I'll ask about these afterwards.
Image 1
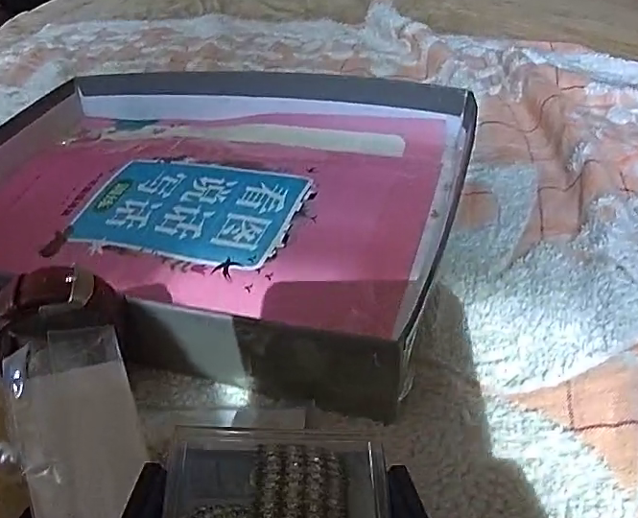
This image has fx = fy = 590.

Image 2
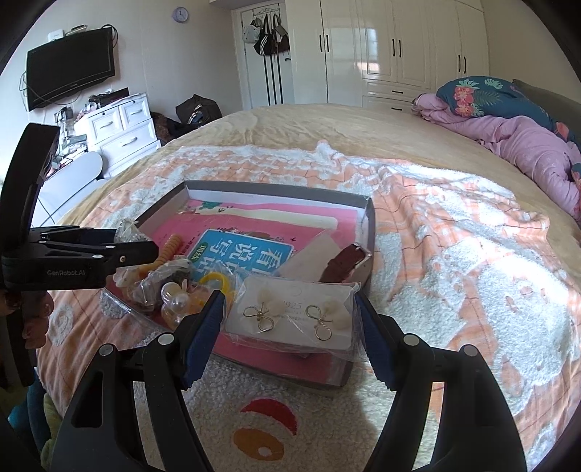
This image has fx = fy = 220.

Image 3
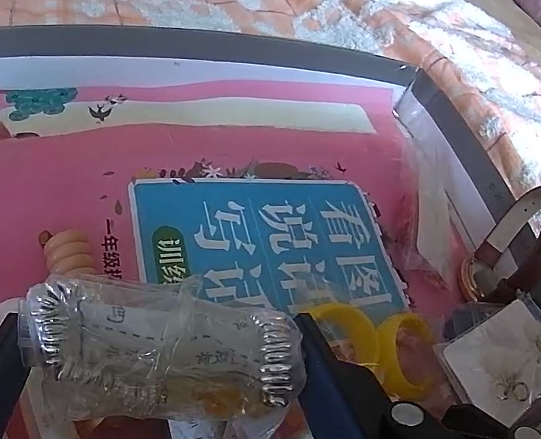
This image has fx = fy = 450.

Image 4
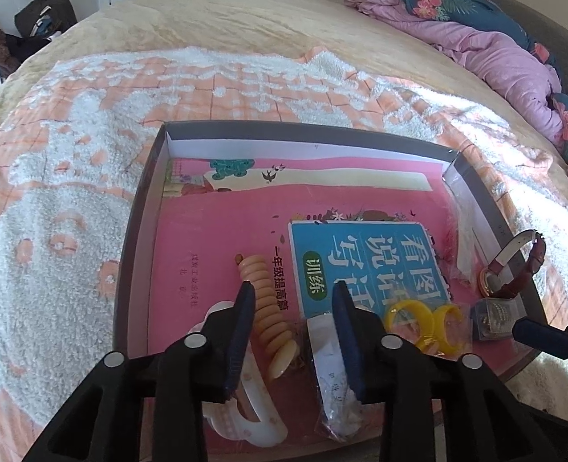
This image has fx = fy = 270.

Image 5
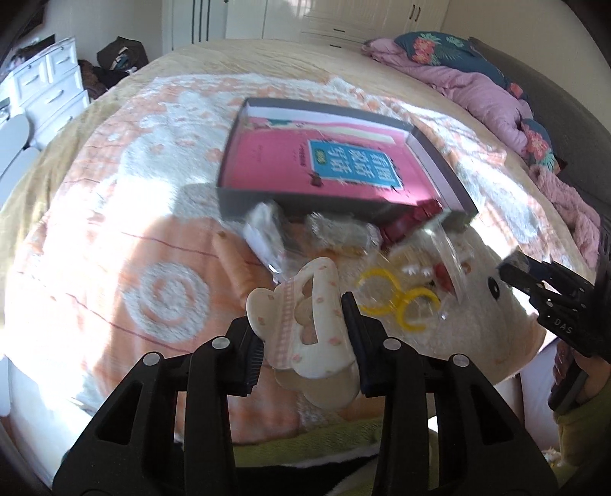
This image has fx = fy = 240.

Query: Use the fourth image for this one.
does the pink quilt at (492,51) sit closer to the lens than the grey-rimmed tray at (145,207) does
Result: no
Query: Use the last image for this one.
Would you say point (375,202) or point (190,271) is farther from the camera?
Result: Farther: point (375,202)
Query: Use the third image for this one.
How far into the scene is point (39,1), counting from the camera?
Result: Roughly 25.5 cm.
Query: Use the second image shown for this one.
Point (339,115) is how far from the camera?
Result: About 94.3 cm.
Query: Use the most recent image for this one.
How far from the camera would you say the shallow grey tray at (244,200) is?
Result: Looks like 19.2 cm.
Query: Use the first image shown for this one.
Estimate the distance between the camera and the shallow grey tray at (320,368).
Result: 19.4 cm, roughly.
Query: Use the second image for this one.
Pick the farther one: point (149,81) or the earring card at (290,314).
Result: The farther one is point (149,81).
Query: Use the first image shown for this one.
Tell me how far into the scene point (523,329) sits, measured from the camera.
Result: Roughly 23.2 cm.
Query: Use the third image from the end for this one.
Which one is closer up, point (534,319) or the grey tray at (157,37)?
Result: Point (534,319) is nearer the lens.
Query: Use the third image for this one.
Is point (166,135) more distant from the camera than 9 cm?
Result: yes
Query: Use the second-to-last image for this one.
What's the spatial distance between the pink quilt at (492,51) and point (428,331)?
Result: roughly 114.5 cm
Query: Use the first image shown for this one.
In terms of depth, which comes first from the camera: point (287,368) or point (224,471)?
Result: The closer one is point (224,471).
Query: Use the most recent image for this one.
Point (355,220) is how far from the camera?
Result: 20.4 cm from the camera.
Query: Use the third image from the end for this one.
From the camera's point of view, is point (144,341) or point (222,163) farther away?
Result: The more distant is point (222,163).
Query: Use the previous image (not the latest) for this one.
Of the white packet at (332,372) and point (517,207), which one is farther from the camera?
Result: It's point (517,207).
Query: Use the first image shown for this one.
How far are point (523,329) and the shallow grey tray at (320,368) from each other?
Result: I get 9.3 cm.
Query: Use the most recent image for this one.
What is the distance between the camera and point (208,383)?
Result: Close to 5.5 cm.
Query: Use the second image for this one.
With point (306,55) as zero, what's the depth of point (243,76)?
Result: My estimate is 80.4 cm.
